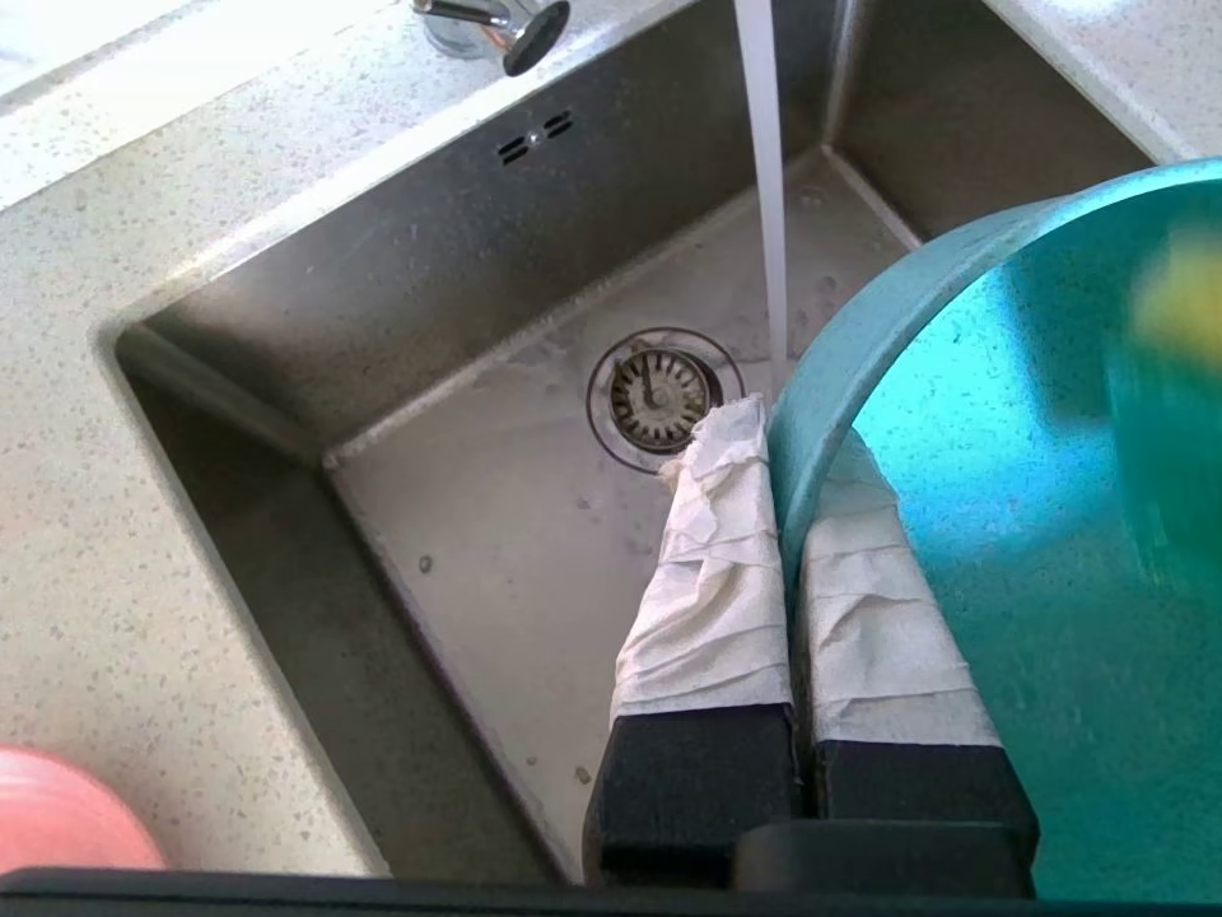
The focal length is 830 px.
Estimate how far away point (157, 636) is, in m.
0.35
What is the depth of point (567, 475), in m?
0.59
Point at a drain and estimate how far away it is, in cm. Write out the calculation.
Position in the image: (668, 373)
Endpoints: (599, 441), (711, 340)
Size in the image = sqrt((711 - 599)**2 + (441 - 340)**2) = 151 px
True size ~ 11.3 cm
Distance from the camera = focal length * true size / size in the image = 830 * 11.3 / 151 = 62.1 cm
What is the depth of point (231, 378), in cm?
48.5
